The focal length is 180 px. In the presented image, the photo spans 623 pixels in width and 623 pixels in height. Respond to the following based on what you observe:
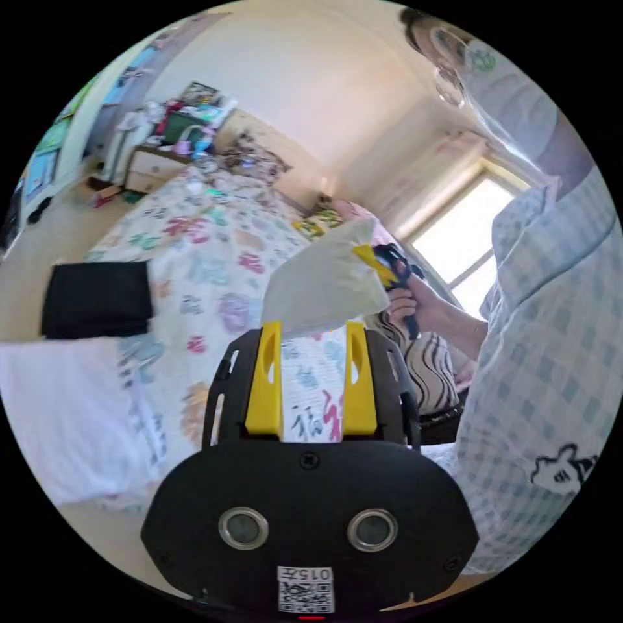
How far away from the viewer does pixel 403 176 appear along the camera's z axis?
5.791 feet

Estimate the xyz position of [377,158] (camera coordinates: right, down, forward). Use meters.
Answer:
(0.811, -2.059, 1.740)

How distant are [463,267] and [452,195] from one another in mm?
1005

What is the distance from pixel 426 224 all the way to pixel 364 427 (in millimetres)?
2470

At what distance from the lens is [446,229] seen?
5.399 ft

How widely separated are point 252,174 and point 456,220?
2.29 meters

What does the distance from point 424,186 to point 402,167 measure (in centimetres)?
50.7

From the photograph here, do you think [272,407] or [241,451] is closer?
[241,451]

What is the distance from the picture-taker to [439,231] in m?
1.70

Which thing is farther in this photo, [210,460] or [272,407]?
[272,407]

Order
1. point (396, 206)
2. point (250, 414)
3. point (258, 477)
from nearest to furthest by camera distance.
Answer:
point (258, 477) < point (250, 414) < point (396, 206)

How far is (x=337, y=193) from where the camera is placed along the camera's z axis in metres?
2.08

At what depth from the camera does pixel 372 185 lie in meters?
2.00

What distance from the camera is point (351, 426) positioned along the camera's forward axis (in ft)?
0.20

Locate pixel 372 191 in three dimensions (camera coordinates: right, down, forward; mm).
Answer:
(785, -1710, 2046)

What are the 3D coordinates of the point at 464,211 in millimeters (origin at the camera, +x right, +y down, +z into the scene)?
(1770, -1250, 1487)

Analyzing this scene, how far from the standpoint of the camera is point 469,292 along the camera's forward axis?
1.44 m

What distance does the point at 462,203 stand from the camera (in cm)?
150.5

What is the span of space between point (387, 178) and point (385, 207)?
542 mm

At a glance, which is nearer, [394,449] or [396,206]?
[394,449]

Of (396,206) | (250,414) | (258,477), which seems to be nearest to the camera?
(258,477)

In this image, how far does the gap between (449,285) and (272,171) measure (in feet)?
7.26

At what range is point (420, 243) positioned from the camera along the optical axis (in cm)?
184.2
